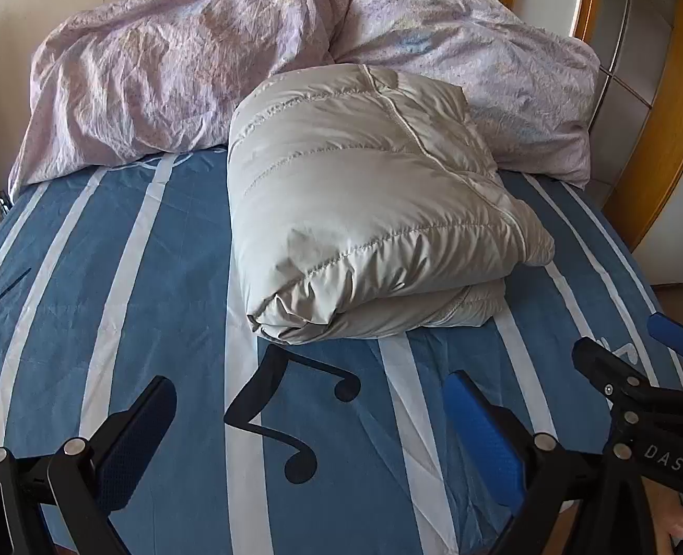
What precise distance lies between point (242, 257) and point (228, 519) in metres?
0.18

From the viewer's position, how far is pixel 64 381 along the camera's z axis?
0.20m

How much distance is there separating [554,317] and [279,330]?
0.32 meters

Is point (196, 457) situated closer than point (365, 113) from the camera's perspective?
Yes

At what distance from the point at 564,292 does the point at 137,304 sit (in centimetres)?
49.4

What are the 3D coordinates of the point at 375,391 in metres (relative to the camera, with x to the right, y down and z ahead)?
(0.028, 0.090, 0.244)

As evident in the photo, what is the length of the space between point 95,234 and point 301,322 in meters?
0.31

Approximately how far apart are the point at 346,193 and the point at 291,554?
0.24 m

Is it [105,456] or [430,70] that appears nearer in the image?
[105,456]

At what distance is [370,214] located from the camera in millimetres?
186

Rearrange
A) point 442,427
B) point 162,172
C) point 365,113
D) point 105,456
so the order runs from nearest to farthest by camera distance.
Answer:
point 105,456 < point 442,427 < point 365,113 < point 162,172

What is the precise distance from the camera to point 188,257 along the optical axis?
306 mm

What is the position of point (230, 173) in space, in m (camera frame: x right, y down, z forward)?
(-0.095, -0.092, 0.257)

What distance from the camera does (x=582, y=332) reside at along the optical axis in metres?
0.31

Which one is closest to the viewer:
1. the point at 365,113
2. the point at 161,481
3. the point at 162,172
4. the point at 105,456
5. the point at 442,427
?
the point at 105,456

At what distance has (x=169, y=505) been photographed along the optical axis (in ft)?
0.52

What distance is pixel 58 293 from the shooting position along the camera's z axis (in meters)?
0.25

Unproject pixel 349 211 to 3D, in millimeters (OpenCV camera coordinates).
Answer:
(5, -39, 188)

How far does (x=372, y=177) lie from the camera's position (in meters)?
0.20

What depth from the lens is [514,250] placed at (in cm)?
22.7

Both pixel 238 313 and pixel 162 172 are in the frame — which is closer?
pixel 238 313

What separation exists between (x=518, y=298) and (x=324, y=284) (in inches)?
10.11

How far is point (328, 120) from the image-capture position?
24.3cm
